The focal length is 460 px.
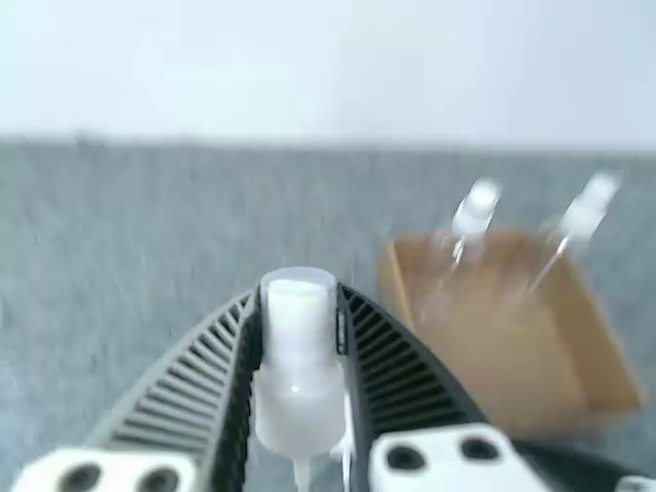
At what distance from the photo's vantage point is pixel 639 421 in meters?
0.40

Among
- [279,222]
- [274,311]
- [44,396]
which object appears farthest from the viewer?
[279,222]

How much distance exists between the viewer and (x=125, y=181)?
0.51 m

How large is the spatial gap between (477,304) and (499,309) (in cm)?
2.2

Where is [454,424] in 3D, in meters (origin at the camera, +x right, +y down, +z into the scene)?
(0.023, 0.031, 0.082)

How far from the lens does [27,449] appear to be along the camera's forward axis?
1.128 feet

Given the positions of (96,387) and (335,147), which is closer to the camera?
(96,387)

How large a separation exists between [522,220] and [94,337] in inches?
18.16

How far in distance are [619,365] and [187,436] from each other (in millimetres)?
401

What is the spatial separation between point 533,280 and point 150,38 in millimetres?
463

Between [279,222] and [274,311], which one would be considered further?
[279,222]

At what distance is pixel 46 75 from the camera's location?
507 mm

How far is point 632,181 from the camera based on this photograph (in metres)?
0.58

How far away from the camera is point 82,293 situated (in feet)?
1.39

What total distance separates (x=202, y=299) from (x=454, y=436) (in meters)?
0.38

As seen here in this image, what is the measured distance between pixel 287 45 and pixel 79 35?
8.36 inches

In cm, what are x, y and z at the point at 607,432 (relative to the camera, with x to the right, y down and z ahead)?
(23.8, 15.5, 39.3)

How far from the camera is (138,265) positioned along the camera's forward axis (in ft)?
1.47

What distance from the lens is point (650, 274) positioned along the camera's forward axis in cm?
50.7

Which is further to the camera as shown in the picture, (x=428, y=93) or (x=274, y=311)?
(x=428, y=93)

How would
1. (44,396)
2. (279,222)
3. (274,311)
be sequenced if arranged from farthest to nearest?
(279,222)
(44,396)
(274,311)

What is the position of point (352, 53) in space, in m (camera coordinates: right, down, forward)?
(0.027, -0.207, 0.490)

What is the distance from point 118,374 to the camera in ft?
1.26
